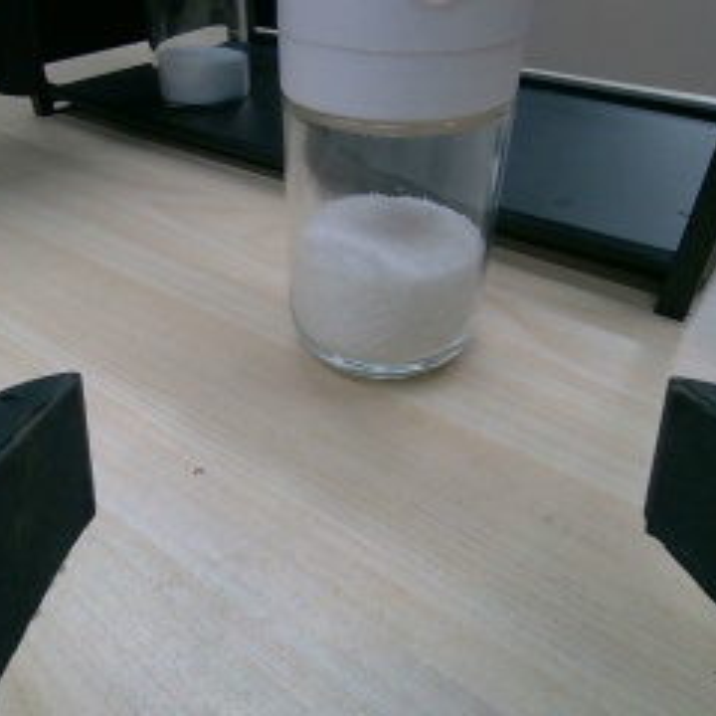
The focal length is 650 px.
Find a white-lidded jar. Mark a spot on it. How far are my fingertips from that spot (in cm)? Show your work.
Where the fingertips would meet: at (357, 396), depth ≈ 11.2 cm
White-lidded jar: at (401, 67), depth ≈ 13.8 cm
Forward = object depth - fingertip depth = 13.8 - 11.2 = 2.6 cm
Right of the fingertips ≈ 1.1 cm
Down from the fingertips ≈ -6.9 cm
Straight-line distance = √(forward² + right² + down²) = √(2.6² + 1.1² + (-6.9)²) = 7.5 cm
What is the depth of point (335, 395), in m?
0.20
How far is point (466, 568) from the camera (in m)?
0.15
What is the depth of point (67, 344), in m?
0.22
